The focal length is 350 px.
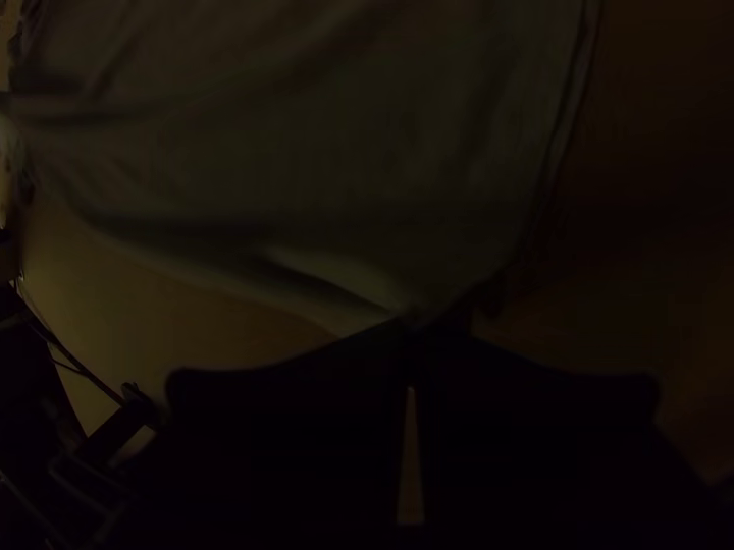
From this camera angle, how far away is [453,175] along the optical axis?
0.12 m

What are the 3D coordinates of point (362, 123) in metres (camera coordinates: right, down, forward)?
(-0.003, -0.059, 0.129)

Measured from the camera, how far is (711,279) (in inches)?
4.70

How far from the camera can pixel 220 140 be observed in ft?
0.53

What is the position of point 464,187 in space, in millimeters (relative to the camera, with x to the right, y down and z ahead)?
(34, -31, 118)

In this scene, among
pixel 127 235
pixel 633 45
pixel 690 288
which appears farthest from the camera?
pixel 127 235

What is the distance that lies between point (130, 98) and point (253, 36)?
0.10 meters

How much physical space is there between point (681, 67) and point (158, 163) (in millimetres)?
287

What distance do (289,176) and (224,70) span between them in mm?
70

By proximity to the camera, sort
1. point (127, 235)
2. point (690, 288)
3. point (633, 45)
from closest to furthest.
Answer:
point (633, 45) < point (690, 288) < point (127, 235)

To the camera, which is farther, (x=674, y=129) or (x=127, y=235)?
(x=127, y=235)

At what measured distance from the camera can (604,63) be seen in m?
0.10

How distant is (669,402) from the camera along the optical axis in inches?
5.91

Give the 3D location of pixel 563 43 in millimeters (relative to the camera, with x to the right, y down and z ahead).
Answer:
(81, -97, 106)

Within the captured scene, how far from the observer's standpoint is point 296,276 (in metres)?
0.15

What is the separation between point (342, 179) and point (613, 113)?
0.393 ft

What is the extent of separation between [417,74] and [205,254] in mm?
127

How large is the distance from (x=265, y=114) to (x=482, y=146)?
10.3cm

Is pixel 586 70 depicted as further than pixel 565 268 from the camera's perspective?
No

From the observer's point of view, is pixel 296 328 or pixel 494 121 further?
pixel 296 328

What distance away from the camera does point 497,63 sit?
0.12m

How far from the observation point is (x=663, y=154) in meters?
0.11

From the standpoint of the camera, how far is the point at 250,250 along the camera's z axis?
0.15m
